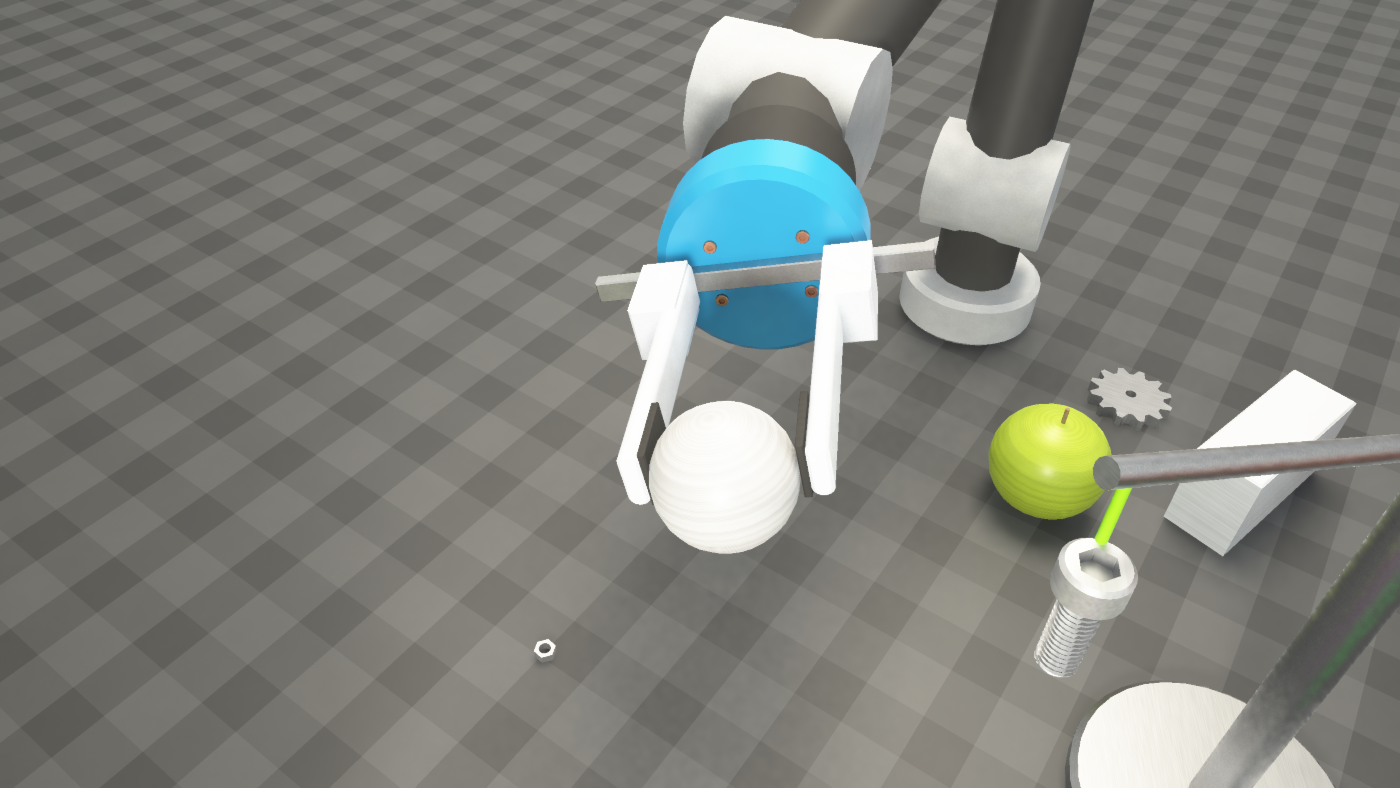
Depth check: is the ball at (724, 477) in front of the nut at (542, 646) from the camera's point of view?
Yes
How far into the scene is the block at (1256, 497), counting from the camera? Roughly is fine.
Roughly 54 cm from the viewpoint.
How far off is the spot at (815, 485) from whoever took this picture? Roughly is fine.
28 cm from the camera.
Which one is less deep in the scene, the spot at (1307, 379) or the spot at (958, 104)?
Should be the spot at (1307, 379).
